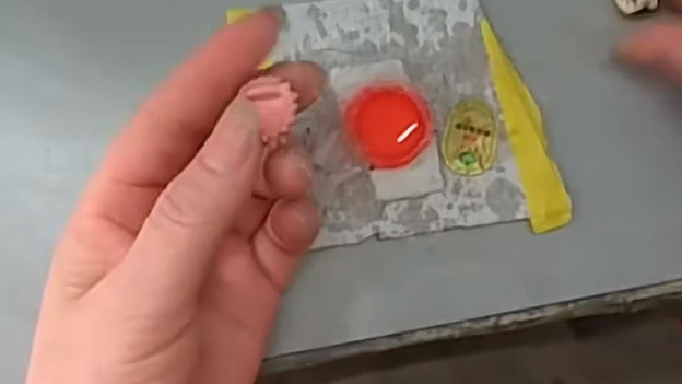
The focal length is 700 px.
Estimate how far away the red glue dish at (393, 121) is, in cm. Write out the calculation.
Opposite edges: (345, 126), (432, 126)
True size ≈ 3.1 cm
Size in the image = 432 - 345 = 87 px
Depth = focal length · true size / size in the image = 700 · 3.1 / 87 = 24.9 cm
